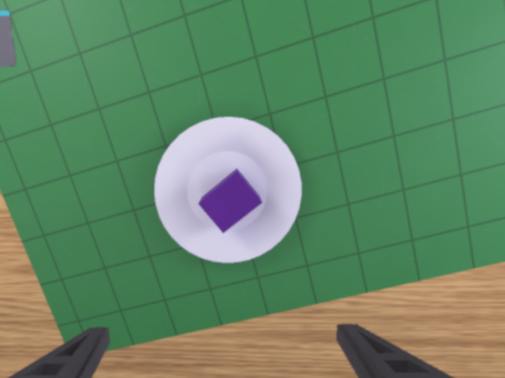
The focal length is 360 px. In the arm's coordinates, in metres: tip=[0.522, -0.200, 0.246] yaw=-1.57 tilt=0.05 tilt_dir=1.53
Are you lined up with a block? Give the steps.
Block: at (230, 201)
Going straight down, the gripper lands at: (230, 201)
Offset right in the picture ≈ 0.000 m
Offset up in the picture ≈ 0.000 m
Picture right, in the arm's axes = (cos(yaw), sin(yaw)) = (cos(-1.57), sin(-1.57)) = (0.001, -1.000)
Picture up, in the arm's axes = (-sin(yaw), cos(yaw)) = (1.000, 0.001)
Move = offset right · picture right + offset up · picture up = 0.000 · (0.001, -1.000) + 0.000 · (1.000, 0.001) = (0.000, 0.000) m
Goal = tip + move = (0.522, -0.200) + (0.000, 0.000) = (0.522, -0.200) m
Length of the move = √(0.000² + 0.000²) = 0.000 m
Lined up (within 0.02 m)? 0.000 < 0.02, so yes
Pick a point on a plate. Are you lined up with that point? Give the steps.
Plate: at (208, 166)
Going straight down, the gripper lands at: (230, 201)
Offset right in the picture ≈ -0.023 m
Offset up in the picture ≈ 0.031 m
Picture right, in the arm's axes = (cos(yaw), sin(yaw)) = (cos(-1.57), sin(-1.57)) = (0.001, -1.000)
Picture up, in the arm's axes = (-sin(yaw), cos(yaw)) = (1.000, 0.001)
Move = offset right · picture right + offset up · picture up = -0.023 · (0.001, -1.000) + 0.031 · (1.000, 0.001) = (0.031, 0.023) m
Goal = tip + move = (0.522, -0.200) + (0.031, 0.023) = (0.553, -0.177) m
Length of the move = √(0.031² + 0.023²) = 0.039 m
Lined up (within 0.02 m)? 0.039 ≥ 0.02, so no
